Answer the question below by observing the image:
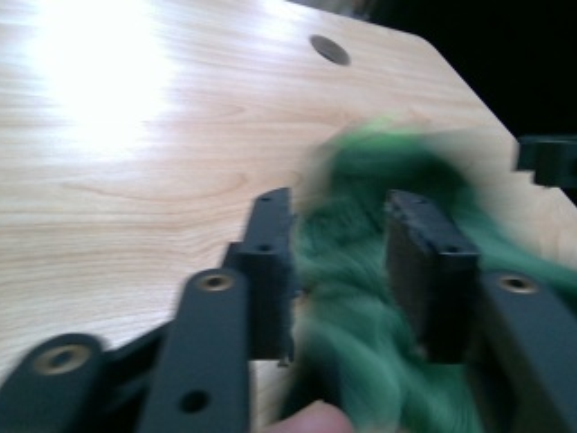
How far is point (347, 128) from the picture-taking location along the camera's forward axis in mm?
332

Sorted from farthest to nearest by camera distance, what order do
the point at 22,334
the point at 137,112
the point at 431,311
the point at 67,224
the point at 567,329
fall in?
1. the point at 137,112
2. the point at 67,224
3. the point at 22,334
4. the point at 431,311
5. the point at 567,329

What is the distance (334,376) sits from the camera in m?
0.182

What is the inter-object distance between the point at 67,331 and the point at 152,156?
4.10 inches

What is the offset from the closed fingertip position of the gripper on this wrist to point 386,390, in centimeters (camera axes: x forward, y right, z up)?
(6.9, 3.2, -7.9)

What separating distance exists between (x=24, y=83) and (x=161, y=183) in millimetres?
89

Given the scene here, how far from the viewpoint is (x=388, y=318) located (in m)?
0.205

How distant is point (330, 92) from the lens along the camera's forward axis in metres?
0.358

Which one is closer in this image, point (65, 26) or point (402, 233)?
point (402, 233)

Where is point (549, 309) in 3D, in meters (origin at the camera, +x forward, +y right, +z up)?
(0.064, 0.044, -0.016)

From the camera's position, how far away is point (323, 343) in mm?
191

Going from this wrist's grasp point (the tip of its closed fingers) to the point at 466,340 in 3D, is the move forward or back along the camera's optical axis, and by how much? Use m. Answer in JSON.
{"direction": "back", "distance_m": 0.031}

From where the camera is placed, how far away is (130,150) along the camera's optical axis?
0.215 metres

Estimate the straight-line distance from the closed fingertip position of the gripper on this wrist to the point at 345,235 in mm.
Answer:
129

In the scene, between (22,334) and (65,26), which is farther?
(65,26)

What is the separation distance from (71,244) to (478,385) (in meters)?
0.164

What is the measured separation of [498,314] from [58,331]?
5.94 inches

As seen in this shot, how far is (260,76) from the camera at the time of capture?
12.61 inches

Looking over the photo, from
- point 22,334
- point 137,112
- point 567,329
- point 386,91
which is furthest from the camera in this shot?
point 386,91

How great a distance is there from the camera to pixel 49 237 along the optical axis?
0.553ft

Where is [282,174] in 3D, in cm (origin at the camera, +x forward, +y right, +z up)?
(26.0, -0.4, 2.8)

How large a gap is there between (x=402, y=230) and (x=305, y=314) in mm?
118

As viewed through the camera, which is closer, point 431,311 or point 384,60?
point 431,311

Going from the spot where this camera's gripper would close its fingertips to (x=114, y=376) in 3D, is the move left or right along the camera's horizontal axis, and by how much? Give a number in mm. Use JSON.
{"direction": "left", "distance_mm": 42}

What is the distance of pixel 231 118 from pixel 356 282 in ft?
0.460

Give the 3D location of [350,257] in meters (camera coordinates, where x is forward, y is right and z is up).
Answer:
(0.227, 0.036, -0.024)

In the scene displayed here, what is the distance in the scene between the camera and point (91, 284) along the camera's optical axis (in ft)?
0.539
